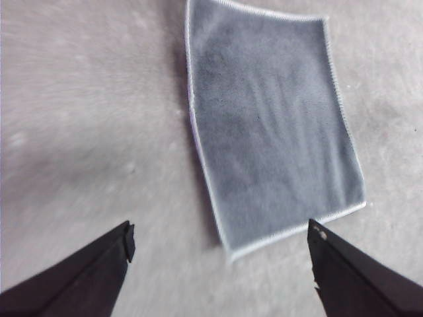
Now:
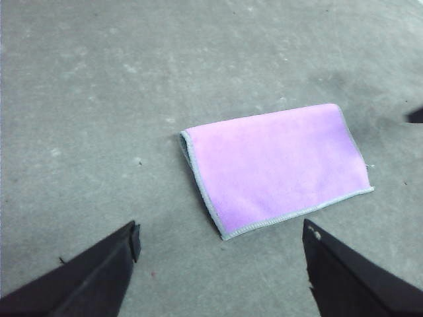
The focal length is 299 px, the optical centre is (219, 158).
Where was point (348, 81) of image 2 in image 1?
[373, 94]
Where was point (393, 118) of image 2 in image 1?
[400, 149]
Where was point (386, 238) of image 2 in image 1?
hidden
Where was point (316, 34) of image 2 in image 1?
[357, 23]
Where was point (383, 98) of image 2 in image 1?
[397, 122]
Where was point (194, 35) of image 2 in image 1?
out of view
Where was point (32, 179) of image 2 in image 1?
out of view
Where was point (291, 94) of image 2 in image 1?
[316, 101]
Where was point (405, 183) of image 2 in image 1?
[392, 226]
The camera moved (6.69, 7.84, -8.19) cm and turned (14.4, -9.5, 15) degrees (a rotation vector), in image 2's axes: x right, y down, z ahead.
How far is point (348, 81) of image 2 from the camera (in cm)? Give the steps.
Match in image 1: (373, 94)
Lens distortion: small
With the camera's turn undone = (373, 94) rotated by (-14.4, 9.5, -15) degrees = (420, 120)
Shift in x = 420 − 348 = 72 px
Pixels from centre = 420 − 219 = 201 px
Depth = (focal length × move right − pixels from centre × move ahead) / shift = (299 × 6.69 − 201 × (-8.19)) / 72 = (2000.31 − (-1646.19)) / 72 = 3646.5 / 72 = 50.6 cm
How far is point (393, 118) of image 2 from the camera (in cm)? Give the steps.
Match in image 1: (400, 149)
Lens distortion: small
With the camera's turn undone = (400, 149) rotated by (-14.4, 9.5, -15) degrees = (477, 168)
Shift in x = 477 − 393 = 84 px
Pixels from centre = 477 − 219 = 258 px
Depth = (focal length × move right − pixels from centre × move ahead) / shift = (299 × 6.69 − 258 × (-8.19)) / 84 = (2000.31 − (-2113.02)) / 84 = 4113.33 / 84 = 49.0 cm
